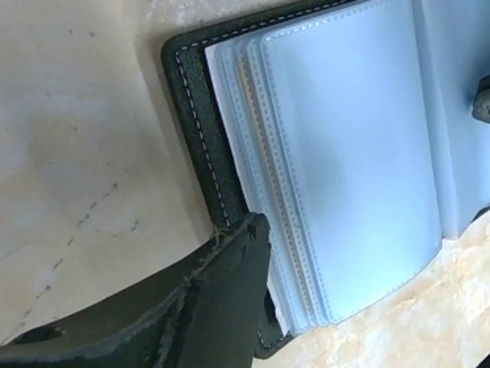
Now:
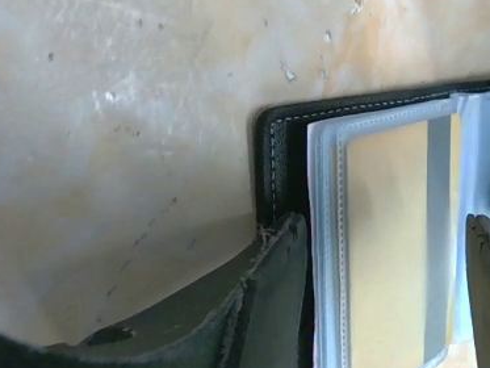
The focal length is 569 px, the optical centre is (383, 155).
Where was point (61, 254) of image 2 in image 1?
[7, 231]
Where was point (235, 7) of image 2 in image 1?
[168, 11]
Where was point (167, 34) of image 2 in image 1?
[98, 40]
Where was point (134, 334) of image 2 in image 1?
on the gripper
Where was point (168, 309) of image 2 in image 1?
on the gripper
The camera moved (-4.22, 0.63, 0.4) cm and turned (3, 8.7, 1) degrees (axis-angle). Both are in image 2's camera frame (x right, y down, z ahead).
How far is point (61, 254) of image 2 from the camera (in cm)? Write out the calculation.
Match in image 1: (7, 231)
Lens distortion: too large to triangulate
Estimated depth ~ 11.1 cm
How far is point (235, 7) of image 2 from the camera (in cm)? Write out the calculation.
Match in image 1: (168, 11)
Lens distortion: small
Without the rotation = (168, 11) rotated by (-3, -8.7, -1) degrees = (63, 38)
Disparity in x = 63 - 235 = -172 px
Pixels from centre = 63 - 383 = -320 px
Depth = (focal length * move right - pixels from centre * move ahead) / disparity = (569 * (-4.22) - (-320) * 0.4) / (-172) = (-2401.18 - (-128)) / (-172) = -2273.18 / (-172) = 13.2 cm
